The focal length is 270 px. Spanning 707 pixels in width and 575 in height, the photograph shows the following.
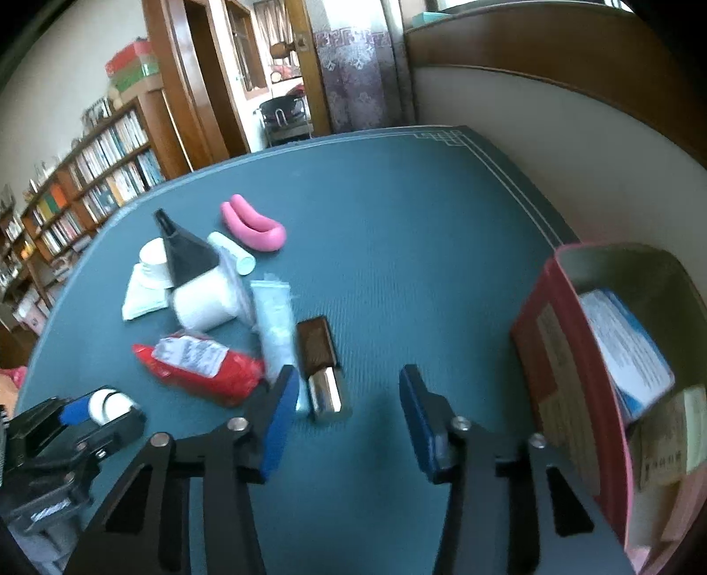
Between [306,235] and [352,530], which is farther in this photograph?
[306,235]

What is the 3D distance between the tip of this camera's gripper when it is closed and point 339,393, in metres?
0.010

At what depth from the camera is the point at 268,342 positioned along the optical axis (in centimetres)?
15.4

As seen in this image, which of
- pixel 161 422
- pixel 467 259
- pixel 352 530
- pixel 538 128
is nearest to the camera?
pixel 352 530

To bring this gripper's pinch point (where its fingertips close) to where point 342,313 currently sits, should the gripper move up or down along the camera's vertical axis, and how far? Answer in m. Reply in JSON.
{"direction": "up", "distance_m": 0.029}

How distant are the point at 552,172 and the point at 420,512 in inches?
13.97

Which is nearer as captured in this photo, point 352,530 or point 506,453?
point 506,453

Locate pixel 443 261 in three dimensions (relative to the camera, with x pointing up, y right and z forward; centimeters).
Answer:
(3.0, 7.3, 19.2)

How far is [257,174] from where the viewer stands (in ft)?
1.157

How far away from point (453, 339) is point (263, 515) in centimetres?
14.6

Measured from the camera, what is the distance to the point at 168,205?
365 mm

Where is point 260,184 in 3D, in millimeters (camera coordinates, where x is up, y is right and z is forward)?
(158, -116, 329)

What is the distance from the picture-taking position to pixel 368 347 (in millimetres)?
158

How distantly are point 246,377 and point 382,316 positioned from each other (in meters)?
0.090

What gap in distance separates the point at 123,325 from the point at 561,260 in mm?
353

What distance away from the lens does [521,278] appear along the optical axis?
0.556 feet

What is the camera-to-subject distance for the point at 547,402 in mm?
99

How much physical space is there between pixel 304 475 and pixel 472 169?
34.5 centimetres

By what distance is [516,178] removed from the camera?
0.837 feet

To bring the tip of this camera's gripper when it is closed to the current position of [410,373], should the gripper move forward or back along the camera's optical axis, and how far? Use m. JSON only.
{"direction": "back", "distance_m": 0.024}

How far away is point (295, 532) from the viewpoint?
96 millimetres

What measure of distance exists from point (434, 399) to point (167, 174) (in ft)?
4.860

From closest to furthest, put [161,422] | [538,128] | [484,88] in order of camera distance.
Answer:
[161,422], [538,128], [484,88]

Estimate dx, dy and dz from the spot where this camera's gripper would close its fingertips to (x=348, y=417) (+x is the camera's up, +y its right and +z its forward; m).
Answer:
(-0.023, 0.000, 0.003)

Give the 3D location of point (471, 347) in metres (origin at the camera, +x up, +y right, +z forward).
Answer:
(-0.027, 0.073, 0.146)

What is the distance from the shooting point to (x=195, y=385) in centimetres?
13.9

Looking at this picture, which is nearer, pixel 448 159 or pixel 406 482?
pixel 406 482
